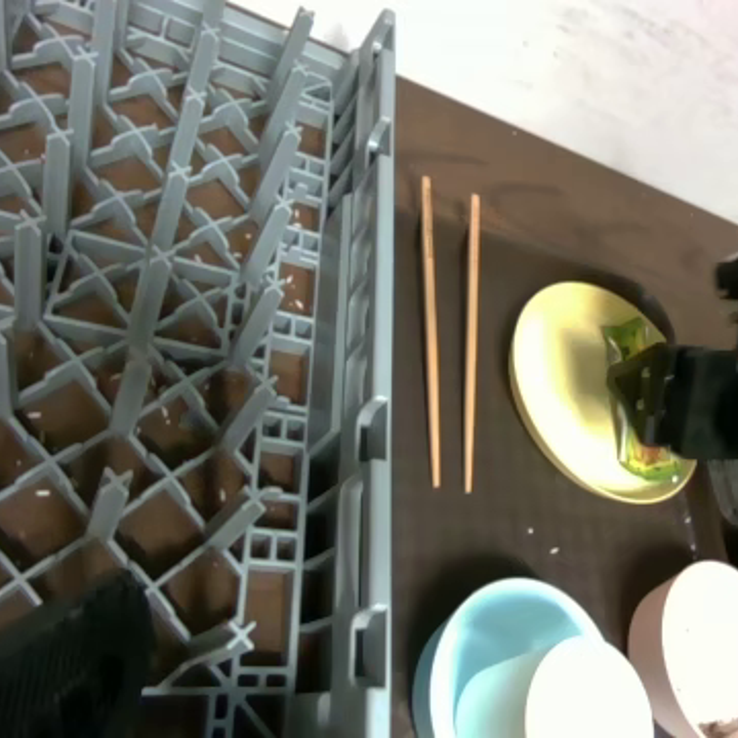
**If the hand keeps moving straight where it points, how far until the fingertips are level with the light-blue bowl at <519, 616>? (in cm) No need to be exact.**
21 cm

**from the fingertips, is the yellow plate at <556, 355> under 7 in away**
No

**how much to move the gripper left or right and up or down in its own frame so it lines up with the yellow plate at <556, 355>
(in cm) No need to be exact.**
Right by 9 cm, down by 15 cm

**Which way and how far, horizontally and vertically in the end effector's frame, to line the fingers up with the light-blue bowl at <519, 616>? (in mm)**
Right by 42 mm, down by 220 mm

